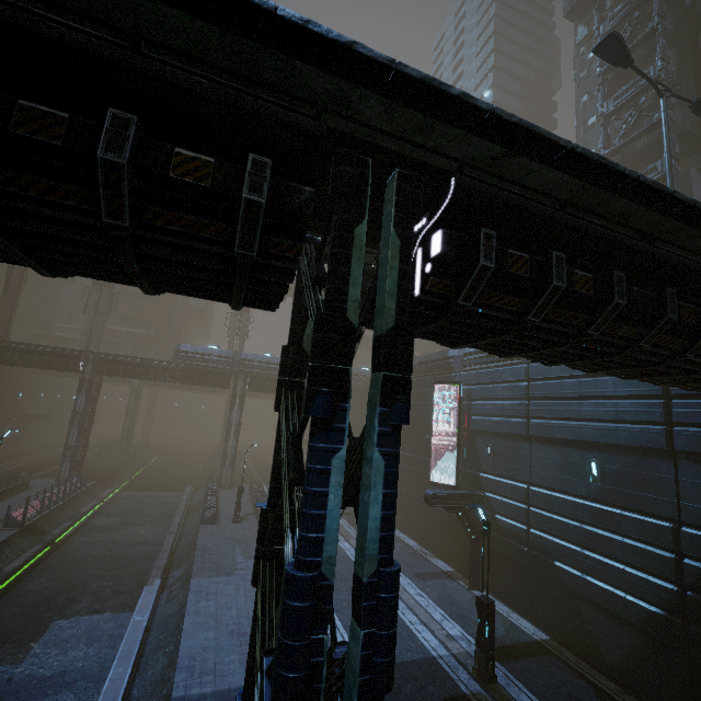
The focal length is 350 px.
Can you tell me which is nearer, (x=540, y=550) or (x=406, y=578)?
(x=540, y=550)

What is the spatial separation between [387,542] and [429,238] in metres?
4.25

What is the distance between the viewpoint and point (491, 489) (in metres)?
19.2

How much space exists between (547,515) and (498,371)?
7468 millimetres

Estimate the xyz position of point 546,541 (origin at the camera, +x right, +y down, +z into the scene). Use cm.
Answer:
(875, 855, 1569)

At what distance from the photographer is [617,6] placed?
30.8 metres

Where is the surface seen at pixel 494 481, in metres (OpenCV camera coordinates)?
(7.81, 7.10, 19.02)

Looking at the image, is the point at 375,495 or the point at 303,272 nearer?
the point at 375,495

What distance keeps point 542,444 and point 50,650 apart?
21.8 meters

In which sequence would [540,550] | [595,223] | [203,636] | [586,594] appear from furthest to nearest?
[540,550], [586,594], [203,636], [595,223]

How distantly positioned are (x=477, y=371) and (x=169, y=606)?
65.6 ft

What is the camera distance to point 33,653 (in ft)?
42.0

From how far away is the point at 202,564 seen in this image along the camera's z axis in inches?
734

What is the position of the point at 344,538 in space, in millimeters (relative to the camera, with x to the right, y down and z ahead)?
(-425, 13264, 24750)

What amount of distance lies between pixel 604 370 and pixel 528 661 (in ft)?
40.5

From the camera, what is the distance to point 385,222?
5.17 meters

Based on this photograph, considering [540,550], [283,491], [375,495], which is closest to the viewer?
[375,495]

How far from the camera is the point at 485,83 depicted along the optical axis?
165 ft

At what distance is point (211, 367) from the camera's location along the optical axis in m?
35.7

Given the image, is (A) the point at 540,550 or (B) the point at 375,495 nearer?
(B) the point at 375,495

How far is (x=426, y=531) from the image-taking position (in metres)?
24.4

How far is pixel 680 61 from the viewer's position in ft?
83.0

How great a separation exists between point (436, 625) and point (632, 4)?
1814 inches
